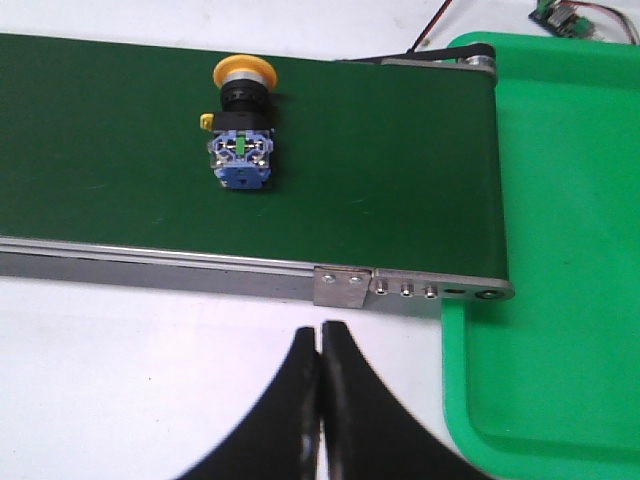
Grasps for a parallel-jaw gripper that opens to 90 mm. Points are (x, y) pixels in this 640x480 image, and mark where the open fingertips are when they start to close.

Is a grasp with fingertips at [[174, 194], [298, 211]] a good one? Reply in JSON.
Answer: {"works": false, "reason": "slips"}

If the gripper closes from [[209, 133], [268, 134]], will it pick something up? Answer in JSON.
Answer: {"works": false, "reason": "too_narrow"}

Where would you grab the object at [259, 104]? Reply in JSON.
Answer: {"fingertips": [[174, 138], [301, 127]]}

